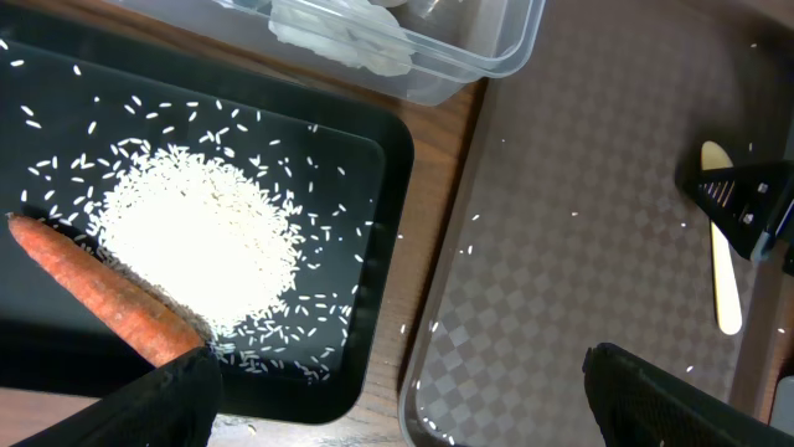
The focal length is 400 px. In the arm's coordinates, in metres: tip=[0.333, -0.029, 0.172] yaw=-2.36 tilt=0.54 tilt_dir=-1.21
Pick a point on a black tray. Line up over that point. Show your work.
Black tray: at (67, 358)
Where the gripper would land: (335, 282)
Offset right in the picture ≈ -0.155 m
Offset up in the picture ≈ -0.042 m
Picture right, in the arm's axes = (cos(yaw), sin(yaw)) = (cos(-2.36), sin(-2.36)) = (-0.710, -0.704)
Picture up, in the arm's axes = (-sin(yaw), cos(yaw)) = (0.704, -0.710)
Move = offset right × picture right + offset up × picture up = -0.155 × (-0.710, -0.704) + (-0.042) × (0.704, -0.710) = (0.080, 0.139) m
Target = tip + move = (0.333, -0.029) + (0.080, 0.139) = (0.413, 0.110) m
Distance to move = √(0.080² + 0.139²) = 0.160 m
Lined up to begin with (within 0.02 m)? 0.160 ≥ 0.02, so no
